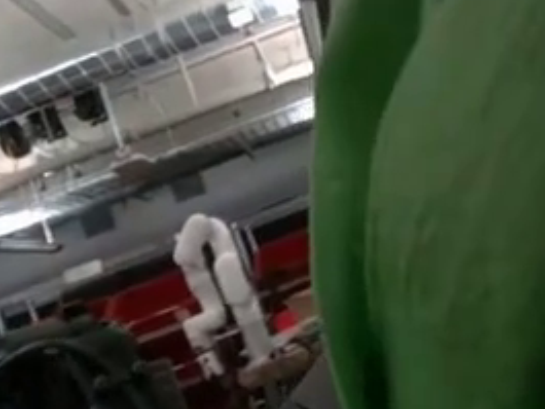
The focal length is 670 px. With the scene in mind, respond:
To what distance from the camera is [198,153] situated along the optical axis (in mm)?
4557

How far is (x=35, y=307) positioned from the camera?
12.959 feet

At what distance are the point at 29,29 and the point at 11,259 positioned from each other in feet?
5.212

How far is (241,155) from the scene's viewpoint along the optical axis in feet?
15.192

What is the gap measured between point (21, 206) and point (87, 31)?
52.78 inches

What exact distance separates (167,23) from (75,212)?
1626 millimetres

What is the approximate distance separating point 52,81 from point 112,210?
1065mm

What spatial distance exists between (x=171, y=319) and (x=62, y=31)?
1755 mm

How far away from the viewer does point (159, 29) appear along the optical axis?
146.85 inches

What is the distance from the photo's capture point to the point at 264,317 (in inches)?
95.66

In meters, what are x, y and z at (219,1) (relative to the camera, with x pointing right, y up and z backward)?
(-0.277, 1.089, -3.662)

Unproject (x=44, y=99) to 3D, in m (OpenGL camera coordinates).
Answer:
(-1.308, 0.601, -4.005)

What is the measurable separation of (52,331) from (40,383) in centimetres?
4.0

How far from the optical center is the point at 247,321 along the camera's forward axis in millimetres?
2395

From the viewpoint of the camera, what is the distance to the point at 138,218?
458.1 cm

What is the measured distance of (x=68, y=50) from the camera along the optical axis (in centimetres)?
383.6

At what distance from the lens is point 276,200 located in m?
4.443

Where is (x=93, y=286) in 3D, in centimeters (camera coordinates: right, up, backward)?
(-99.2, -46.5, -381.1)
